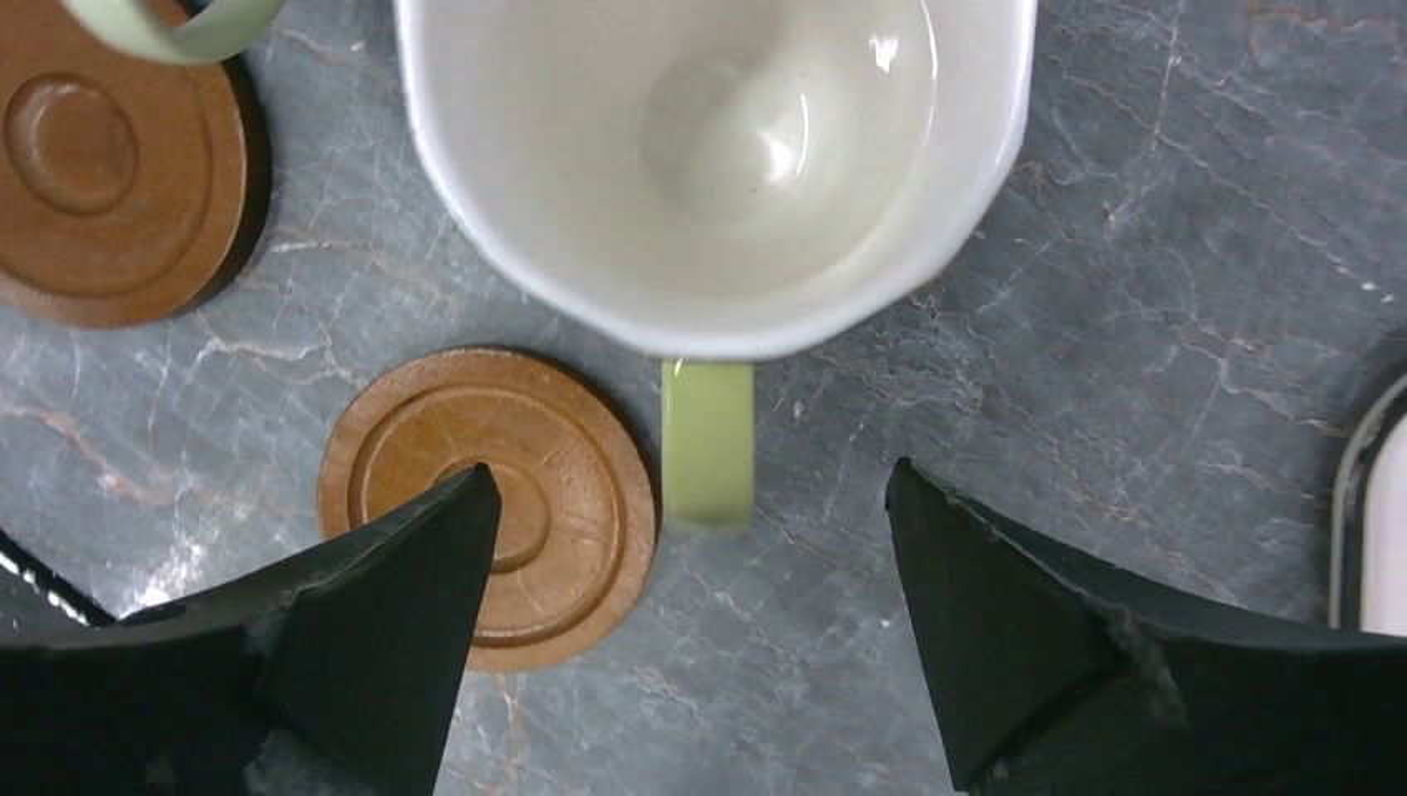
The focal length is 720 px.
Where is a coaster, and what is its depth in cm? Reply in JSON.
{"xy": [467, 407], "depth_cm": 22.2}
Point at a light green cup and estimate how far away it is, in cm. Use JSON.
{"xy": [153, 37], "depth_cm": 13.5}
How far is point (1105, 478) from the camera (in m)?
0.226
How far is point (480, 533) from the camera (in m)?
0.138
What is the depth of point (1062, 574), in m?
0.089
